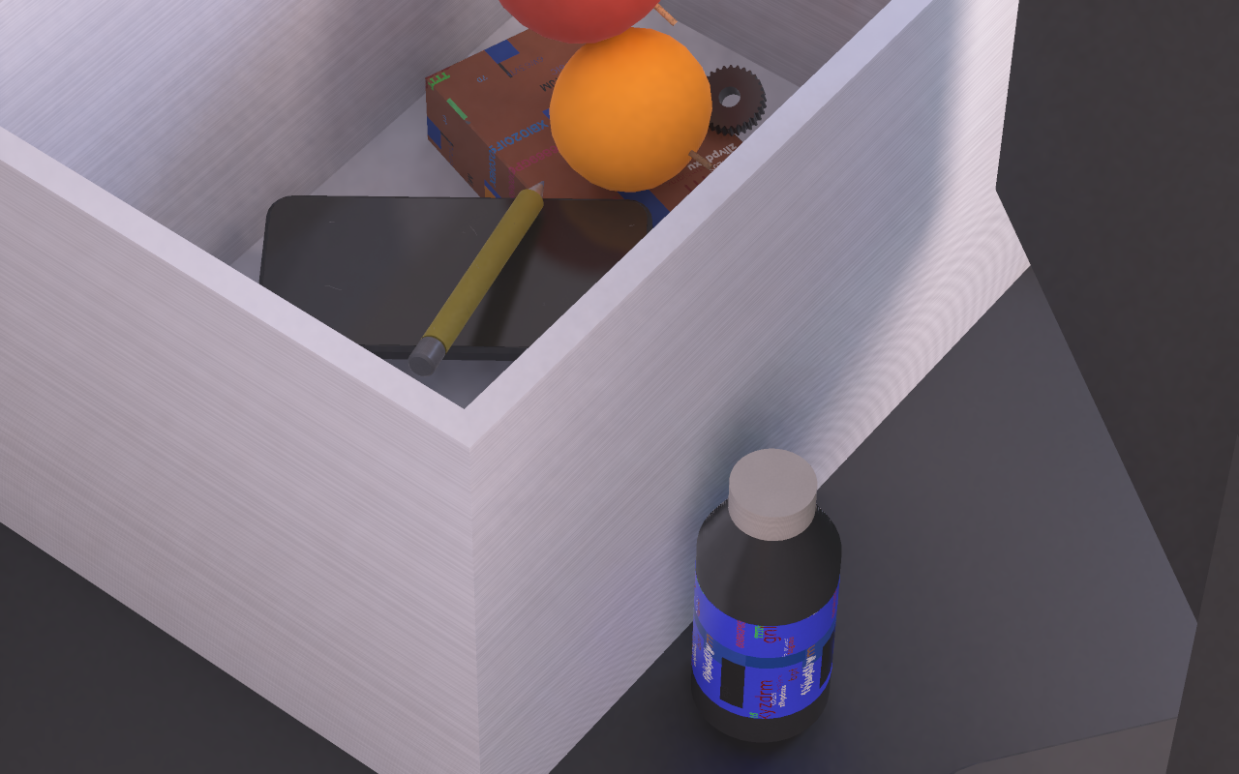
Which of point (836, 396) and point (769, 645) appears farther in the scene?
point (836, 396)

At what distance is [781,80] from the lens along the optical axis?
1574 mm

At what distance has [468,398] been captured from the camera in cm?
146.1

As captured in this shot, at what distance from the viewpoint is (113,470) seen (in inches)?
52.53

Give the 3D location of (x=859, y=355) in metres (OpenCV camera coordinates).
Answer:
(0.089, -0.012, 1.404)

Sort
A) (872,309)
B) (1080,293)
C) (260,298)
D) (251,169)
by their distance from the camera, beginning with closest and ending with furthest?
(260,298) < (1080,293) < (872,309) < (251,169)

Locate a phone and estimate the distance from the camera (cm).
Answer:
(424, 255), 145.5 cm

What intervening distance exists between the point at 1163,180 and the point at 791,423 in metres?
0.231

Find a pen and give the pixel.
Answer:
(476, 282)

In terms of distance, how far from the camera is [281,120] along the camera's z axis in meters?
1.482

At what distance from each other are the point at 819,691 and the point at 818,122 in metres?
0.217

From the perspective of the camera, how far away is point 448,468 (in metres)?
1.182

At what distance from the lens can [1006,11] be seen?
1356 mm

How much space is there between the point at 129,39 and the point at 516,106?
0.654ft

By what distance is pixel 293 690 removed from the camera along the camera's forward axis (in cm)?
135.3

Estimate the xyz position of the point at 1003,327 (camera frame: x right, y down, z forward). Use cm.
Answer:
(15.1, -2.3, 149.1)

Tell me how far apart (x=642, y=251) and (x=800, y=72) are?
363 millimetres

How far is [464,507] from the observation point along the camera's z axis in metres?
1.191

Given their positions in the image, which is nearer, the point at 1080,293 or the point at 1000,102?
the point at 1080,293
